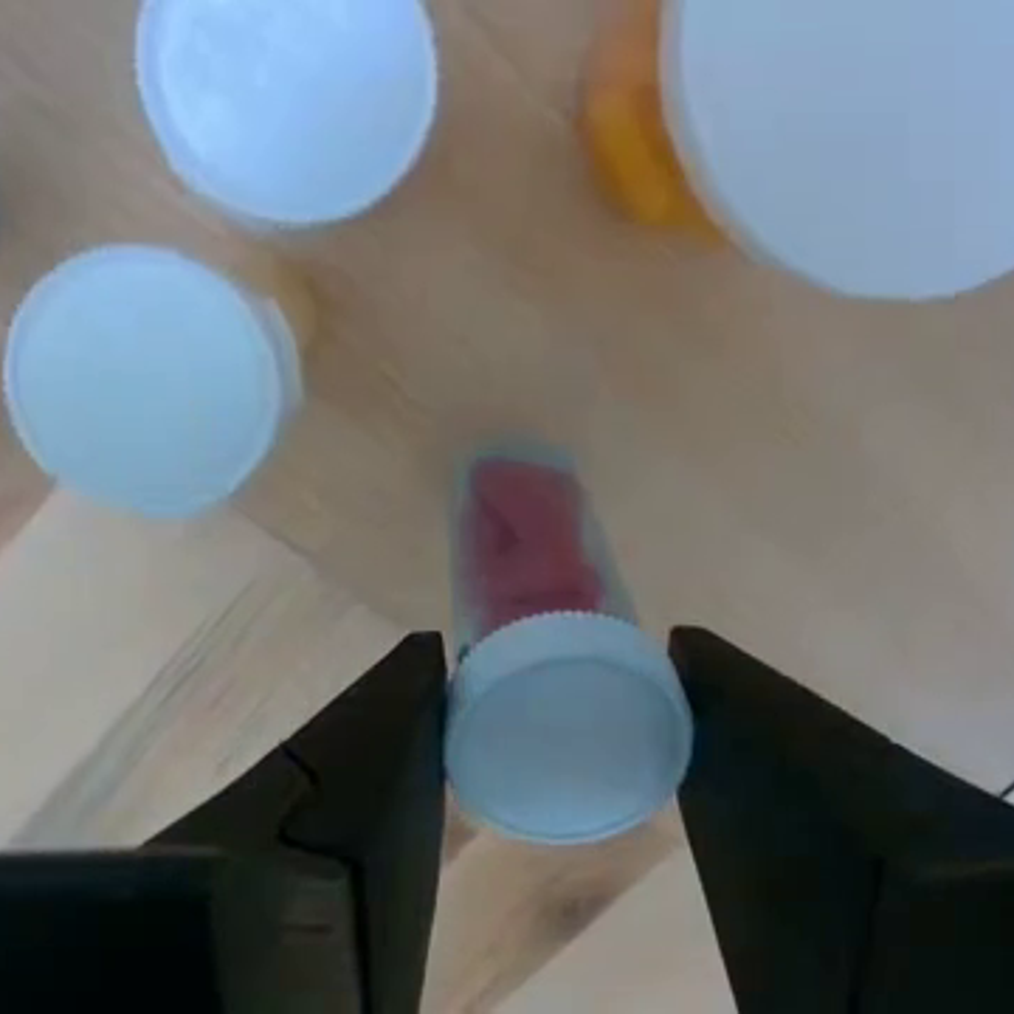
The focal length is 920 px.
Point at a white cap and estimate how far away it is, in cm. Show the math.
Position in the image: (567, 728)
Edges: (449, 729), (691, 729)
Size in pixels = 691 - 449 = 242 px
Real size ≈ 2.4 cm
Distance from the camera = focal length * real size / size in pixels = 920 * 2.4 / 242 = 9.1 cm
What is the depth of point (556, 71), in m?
0.137
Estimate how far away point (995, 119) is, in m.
0.080
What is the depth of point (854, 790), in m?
0.067
